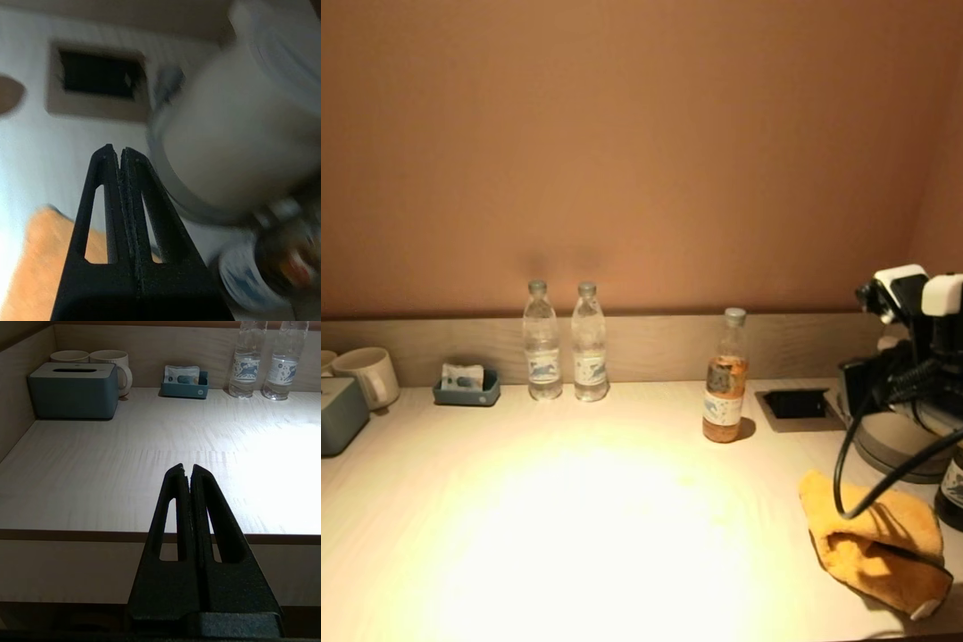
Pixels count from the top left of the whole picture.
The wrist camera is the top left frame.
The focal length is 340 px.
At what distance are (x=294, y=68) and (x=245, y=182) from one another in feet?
0.321

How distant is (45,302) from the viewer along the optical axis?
0.825ft

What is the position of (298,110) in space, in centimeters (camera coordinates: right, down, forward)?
(9.5, -3.5, 26.7)

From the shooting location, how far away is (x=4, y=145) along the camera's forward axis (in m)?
0.366

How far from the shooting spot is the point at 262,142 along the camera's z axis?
28.7 centimetres

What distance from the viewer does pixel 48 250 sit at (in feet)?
0.927

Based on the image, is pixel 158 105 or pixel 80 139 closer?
pixel 80 139

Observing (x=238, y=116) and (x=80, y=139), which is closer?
(x=238, y=116)

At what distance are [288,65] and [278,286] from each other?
171mm

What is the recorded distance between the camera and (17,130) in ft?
1.257

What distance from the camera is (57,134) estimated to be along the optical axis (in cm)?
40.1

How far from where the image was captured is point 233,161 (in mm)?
309

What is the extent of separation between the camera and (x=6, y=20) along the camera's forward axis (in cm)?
46.0

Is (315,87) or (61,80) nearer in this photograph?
(315,87)

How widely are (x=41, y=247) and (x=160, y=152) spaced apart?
17.4cm

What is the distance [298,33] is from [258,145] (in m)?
0.105

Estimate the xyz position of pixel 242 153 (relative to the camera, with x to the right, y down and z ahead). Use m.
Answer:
(0.065, -0.006, 0.300)

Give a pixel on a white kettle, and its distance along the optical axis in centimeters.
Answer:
(247, 135), 29.2 centimeters
